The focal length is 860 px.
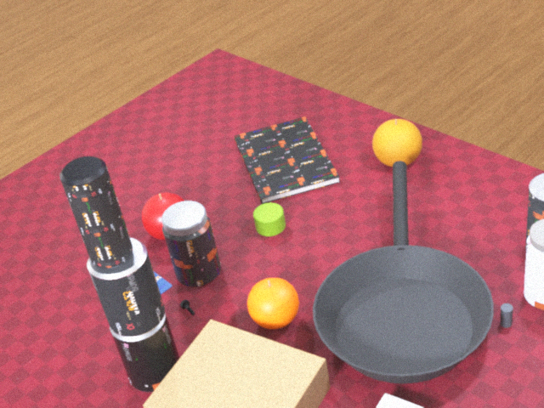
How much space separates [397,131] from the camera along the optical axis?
1.413 m

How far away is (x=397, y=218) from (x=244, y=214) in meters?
0.273

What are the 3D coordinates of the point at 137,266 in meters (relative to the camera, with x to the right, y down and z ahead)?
(-0.161, 0.075, 1.025)

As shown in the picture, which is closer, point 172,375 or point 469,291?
point 172,375

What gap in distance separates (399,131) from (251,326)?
425 mm

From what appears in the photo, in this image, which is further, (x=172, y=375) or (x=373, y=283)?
(x=373, y=283)

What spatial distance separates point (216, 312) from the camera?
125.3cm

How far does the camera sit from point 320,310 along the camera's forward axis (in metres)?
1.179

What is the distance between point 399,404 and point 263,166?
22.34 inches

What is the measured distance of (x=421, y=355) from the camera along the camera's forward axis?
1.132m

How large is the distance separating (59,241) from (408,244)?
58.3 centimetres

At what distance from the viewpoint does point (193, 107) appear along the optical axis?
1.702m

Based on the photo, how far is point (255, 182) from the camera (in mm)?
1464

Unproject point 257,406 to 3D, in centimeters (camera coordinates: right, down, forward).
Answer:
(-1.7, 24.5, 103.8)

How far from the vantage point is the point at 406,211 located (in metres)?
1.288

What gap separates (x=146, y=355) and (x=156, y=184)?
47.5 cm

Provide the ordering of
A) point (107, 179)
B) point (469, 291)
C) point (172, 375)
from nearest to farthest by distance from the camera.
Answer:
point (107, 179), point (172, 375), point (469, 291)

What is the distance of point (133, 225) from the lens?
1.438 meters

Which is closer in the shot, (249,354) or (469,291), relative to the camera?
(249,354)

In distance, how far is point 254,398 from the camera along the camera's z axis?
1048 mm

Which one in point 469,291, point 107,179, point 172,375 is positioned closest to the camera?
point 107,179

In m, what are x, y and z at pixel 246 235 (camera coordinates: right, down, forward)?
(-0.040, 0.050, 1.378)

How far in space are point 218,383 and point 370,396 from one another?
196mm
